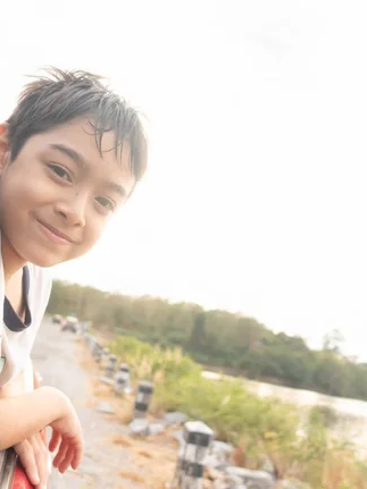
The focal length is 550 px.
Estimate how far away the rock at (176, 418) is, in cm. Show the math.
Edges: (162, 420), (187, 416)
Physical size ≈ 34.5 cm
Size in pixels = √((187 - 162)² + (420 - 416)²) = 25 px
Depth = focal length · physical size / size in pixels = 550 · 34.5 / 25 = 759.0 cm
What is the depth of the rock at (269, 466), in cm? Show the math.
Edges: (266, 456), (274, 479)
Physical size ≈ 25.1 cm
Size in pixels = √((274 - 266)² + (479 - 456)²) = 24 px
Depth = focal length · physical size / size in pixels = 550 · 25.1 / 24 = 575.2 cm
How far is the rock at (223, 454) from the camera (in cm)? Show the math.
Edges: (221, 441), (221, 466)
Physical size ≈ 27.7 cm
Size in pixels = 466 - 441 = 25 px
Depth = focal length · physical size / size in pixels = 550 · 27.7 / 25 = 609.4 cm
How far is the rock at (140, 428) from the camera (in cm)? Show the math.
Edges: (128, 427), (149, 427)
Physical size ≈ 25.1 cm
Size in pixels = 149 - 128 = 21 px
Depth = focal length · physical size / size in pixels = 550 · 25.1 / 21 = 657.4 cm
